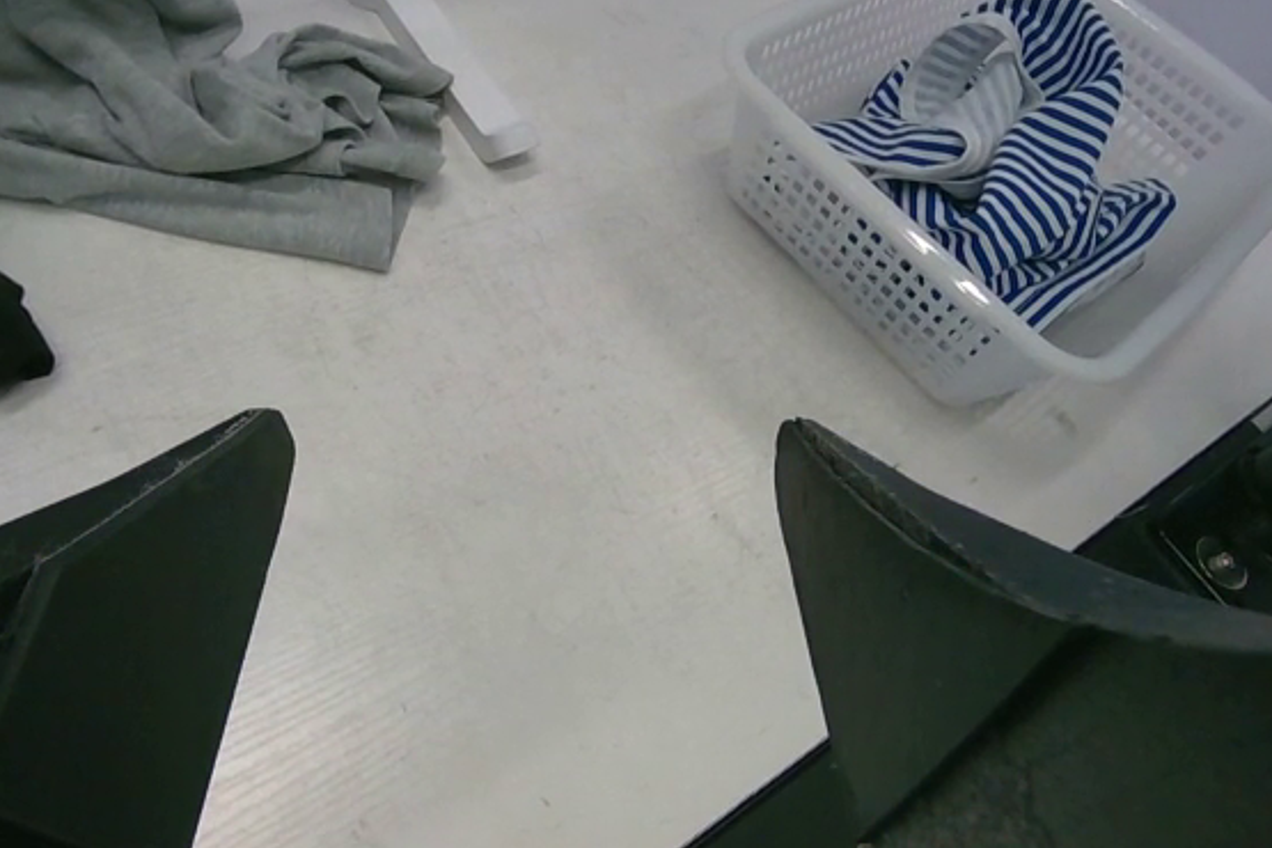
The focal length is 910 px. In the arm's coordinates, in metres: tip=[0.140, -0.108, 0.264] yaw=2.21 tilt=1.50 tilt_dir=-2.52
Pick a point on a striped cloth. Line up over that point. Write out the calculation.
Striped cloth: pixel (984, 131)
Spot straight below the gripper: (394, 738)
Gap right in the image ~ 0.277 m
Gap up in the image ~ 0.305 m
Image right, in the arm's axes = (cos(yaw), sin(yaw)) = (cos(2.21), sin(2.21)) = (-0.597, 0.803)
Image up, in the arm's axes = (-sin(yaw), cos(yaw)) = (-0.803, -0.597)
Move = gap right * image right + gap up * image up = 0.277 * (-0.597, 0.803) + 0.305 * (-0.803, -0.597) = (-0.410, 0.040) m
Target = tip + move = (0.140, -0.108) + (-0.410, 0.040) = (-0.270, -0.068) m
Distance to move = sqrt((-0.410)**2 + 0.040**2) = 0.412 m
Already lined up (within 0.02 m)? 0.412 >= 0.02, so no
